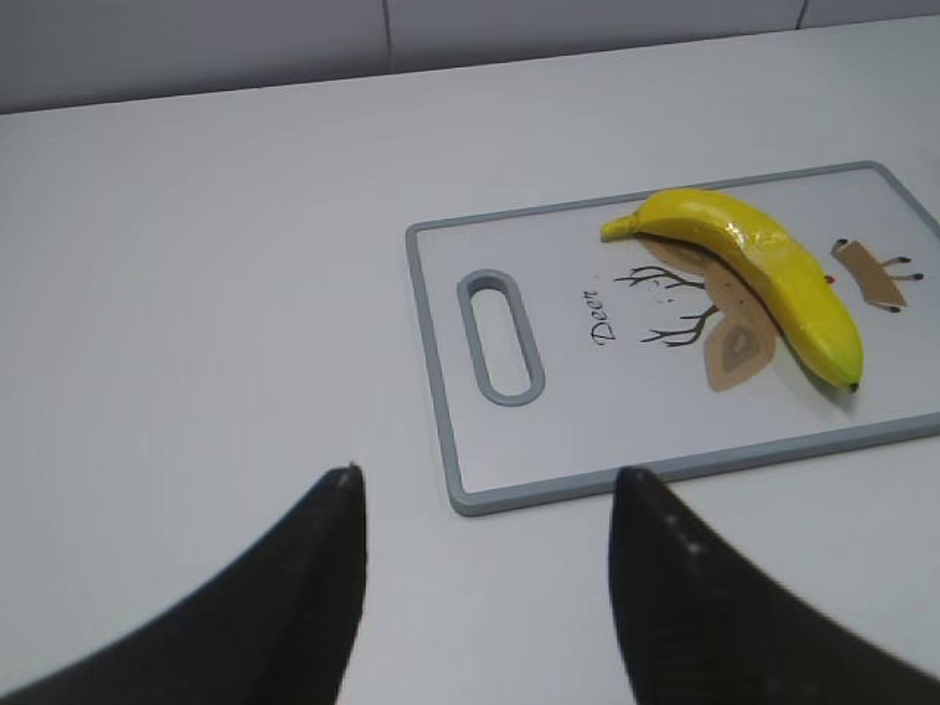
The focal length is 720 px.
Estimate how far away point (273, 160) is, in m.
0.586
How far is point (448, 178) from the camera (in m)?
0.561
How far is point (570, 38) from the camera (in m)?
0.698
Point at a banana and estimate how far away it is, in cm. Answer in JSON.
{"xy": [774, 265], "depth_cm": 43.7}
